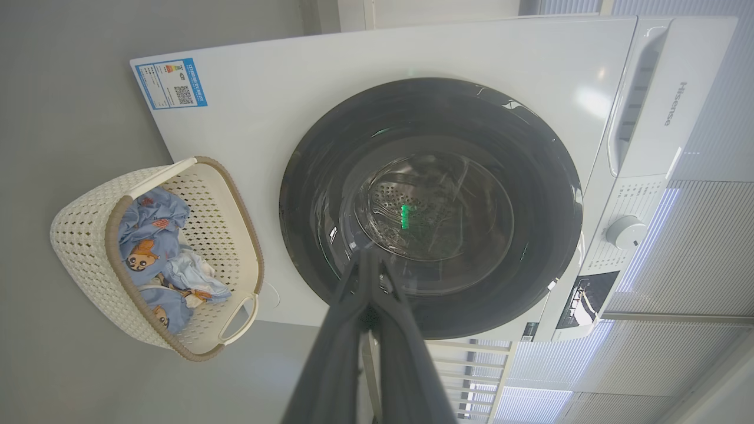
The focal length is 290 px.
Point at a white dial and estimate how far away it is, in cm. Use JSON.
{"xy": [625, 231], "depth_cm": 43.0}
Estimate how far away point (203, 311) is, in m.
0.51
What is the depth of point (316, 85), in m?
0.40
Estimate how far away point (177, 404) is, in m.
0.53
